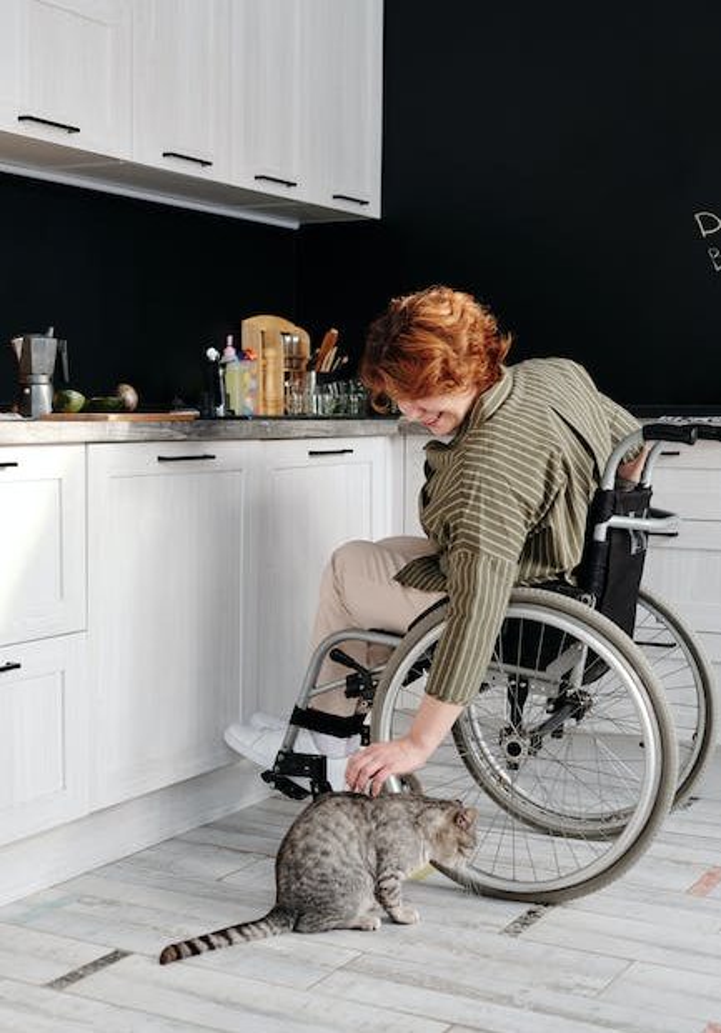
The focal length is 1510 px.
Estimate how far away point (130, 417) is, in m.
3.399
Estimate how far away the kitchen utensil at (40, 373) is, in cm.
327.0
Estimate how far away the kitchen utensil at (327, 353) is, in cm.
437.5
